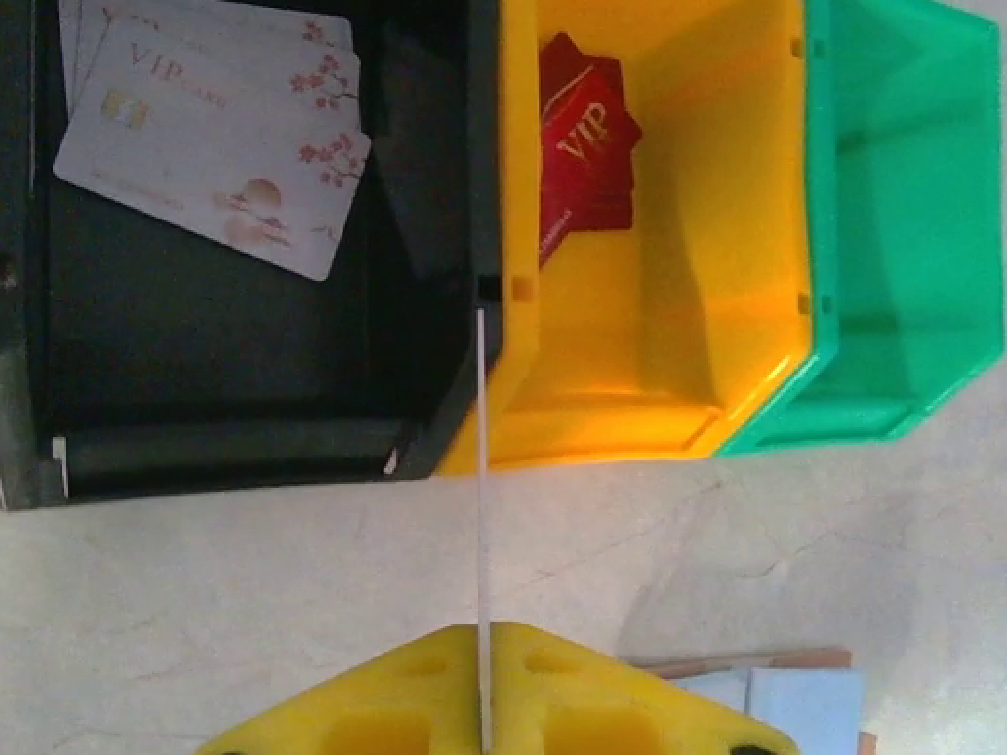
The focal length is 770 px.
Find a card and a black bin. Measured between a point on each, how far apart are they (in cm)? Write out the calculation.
Card: at (174, 139), depth: about 23.4 cm
Black bin: at (153, 363), depth: about 23.4 cm
Gap across the image: about 6.9 cm
Depth gap = 23.4 - 23.4 = 0.0 cm
Straight-line distance = sqrt(gap across the image^2 + depth gap^2) = sqrt(6.9^2 + 0.0^2) = 6.9 cm
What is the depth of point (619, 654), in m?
0.323
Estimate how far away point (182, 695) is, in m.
0.241
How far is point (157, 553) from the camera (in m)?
0.238
